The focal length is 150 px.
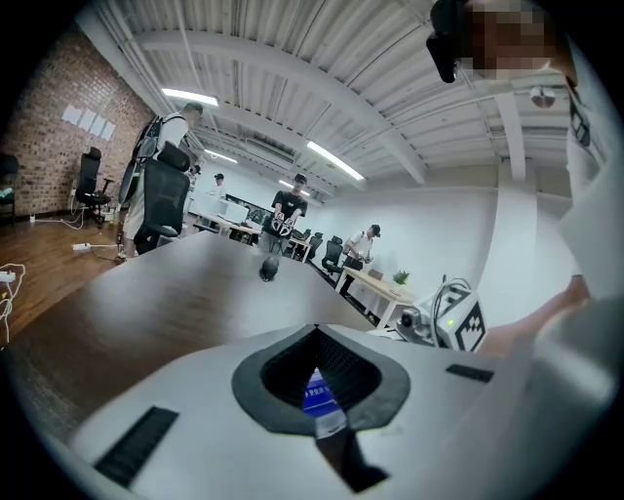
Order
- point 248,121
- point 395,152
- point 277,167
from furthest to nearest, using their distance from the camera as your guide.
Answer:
point 277,167
point 248,121
point 395,152

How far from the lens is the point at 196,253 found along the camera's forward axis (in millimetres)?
474

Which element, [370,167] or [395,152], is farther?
[370,167]

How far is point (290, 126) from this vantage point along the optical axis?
253.5cm

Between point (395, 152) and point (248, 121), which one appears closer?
point (395, 152)

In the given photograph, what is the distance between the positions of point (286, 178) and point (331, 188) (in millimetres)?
1703

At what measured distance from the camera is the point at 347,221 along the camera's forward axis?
398.5 cm

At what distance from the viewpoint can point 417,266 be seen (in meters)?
2.105

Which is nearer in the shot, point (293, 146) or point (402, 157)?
point (402, 157)

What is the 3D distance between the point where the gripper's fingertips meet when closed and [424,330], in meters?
0.133

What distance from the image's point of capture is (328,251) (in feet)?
11.799

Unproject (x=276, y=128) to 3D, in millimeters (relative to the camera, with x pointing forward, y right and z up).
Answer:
(2531, -805, 2568)

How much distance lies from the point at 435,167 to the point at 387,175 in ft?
3.715

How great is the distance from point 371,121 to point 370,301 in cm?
301.7

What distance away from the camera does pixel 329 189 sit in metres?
4.816

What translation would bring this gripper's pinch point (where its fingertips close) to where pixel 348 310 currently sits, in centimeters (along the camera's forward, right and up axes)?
(47.5, 13.5, -19.9)

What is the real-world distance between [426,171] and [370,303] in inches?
108.50

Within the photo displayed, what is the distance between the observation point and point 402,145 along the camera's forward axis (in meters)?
1.768

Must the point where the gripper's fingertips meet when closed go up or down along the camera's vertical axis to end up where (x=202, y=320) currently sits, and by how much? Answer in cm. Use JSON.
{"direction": "down", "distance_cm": 8.1}

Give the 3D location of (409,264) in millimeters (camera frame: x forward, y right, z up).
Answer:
(2253, 1609, -241)

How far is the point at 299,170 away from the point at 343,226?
2.354 m

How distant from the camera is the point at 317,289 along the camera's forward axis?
691mm

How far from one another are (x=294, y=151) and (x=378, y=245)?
3222mm

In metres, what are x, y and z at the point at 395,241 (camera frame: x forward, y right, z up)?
(2.590, 1.535, 0.159)

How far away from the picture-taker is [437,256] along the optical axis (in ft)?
6.084

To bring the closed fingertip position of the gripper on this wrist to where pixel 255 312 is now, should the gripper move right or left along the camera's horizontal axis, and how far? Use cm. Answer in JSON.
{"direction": "left", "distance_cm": 15.3}

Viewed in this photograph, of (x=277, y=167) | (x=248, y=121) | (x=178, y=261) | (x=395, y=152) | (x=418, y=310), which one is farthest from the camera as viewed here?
(x=277, y=167)
